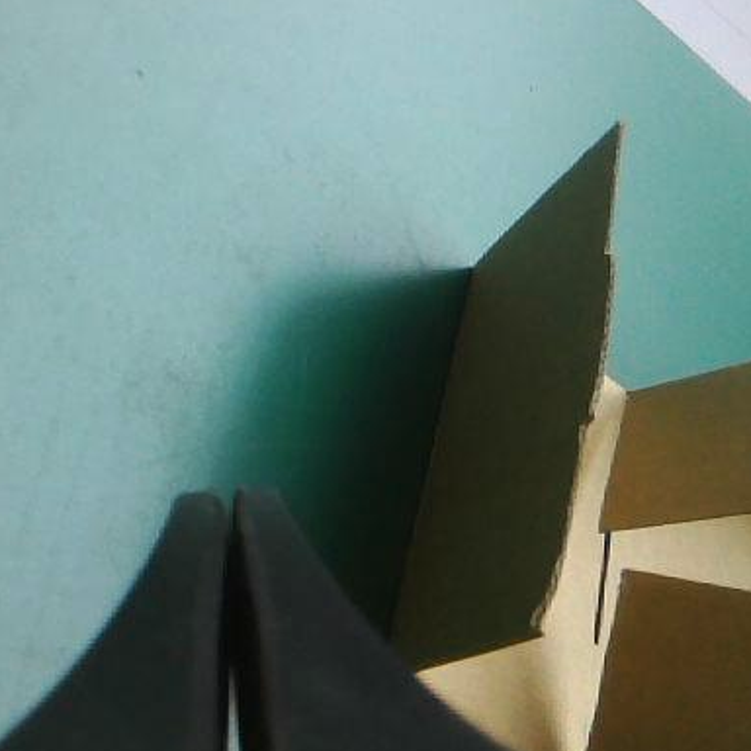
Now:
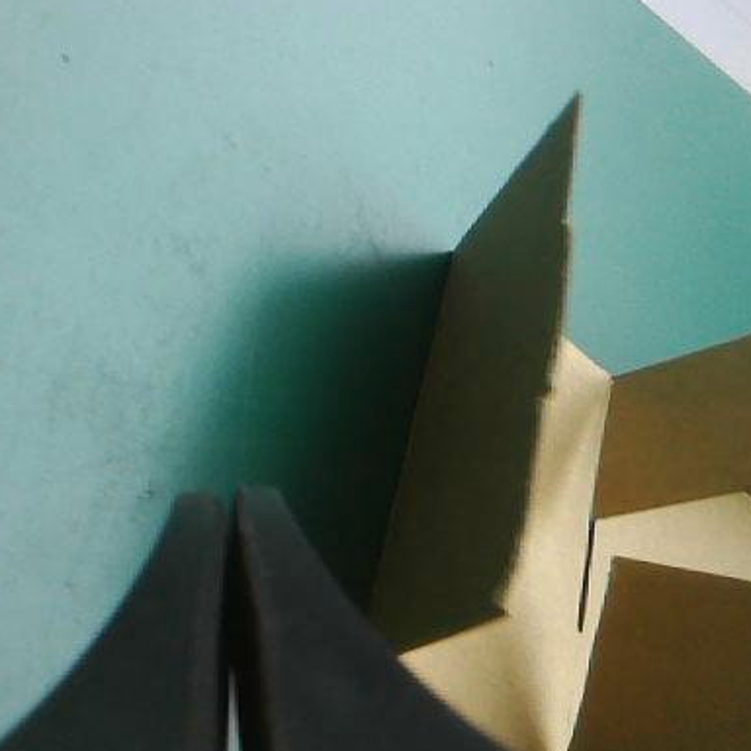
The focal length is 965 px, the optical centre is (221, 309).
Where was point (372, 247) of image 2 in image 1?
[418, 262]
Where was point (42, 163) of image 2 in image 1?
[117, 172]
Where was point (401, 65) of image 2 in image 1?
[447, 87]
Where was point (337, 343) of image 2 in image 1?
[384, 352]
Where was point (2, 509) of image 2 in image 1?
[78, 498]
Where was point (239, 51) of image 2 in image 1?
[299, 71]
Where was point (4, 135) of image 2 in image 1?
[84, 145]
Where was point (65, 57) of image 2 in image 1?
[140, 72]
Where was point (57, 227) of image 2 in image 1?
[130, 234]
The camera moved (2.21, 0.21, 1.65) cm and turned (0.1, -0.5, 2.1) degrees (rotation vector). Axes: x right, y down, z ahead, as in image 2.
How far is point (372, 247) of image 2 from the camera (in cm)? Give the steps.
Same point in image 1: (418, 262)
Lens distortion: small
Without the rotation = (418, 262) rotated by (-0.1, 0.5, -2.1) degrees = (425, 256)
Shift in x = 425 − 372 = 53 px
Pixels from centre = 425 − 221 = 204 px
Depth = (focal length × move right − pixels from centre × move ahead) / shift = (965 × 2.21 − 204 × 1.65) / 53 = (2132.65 − 336.6) / 53 = 1796.05 / 53 = 33.9 cm
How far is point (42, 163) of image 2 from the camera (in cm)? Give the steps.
Same point in image 1: (117, 172)
Lens distortion: small
Without the rotation = (117, 172) rotated by (-0.1, 0.5, -2.1) degrees = (121, 178)
Shift in x = 121 − 42 = 79 px
Pixels from centre = 121 − 221 = -100 px
Depth = (focal length × move right − pixels from centre × move ahead) / shift = (965 × 2.21 − (-100) × 1.65) / 79 = (2132.65 − (-165)) / 79 = 2297.65 / 79 = 29.1 cm
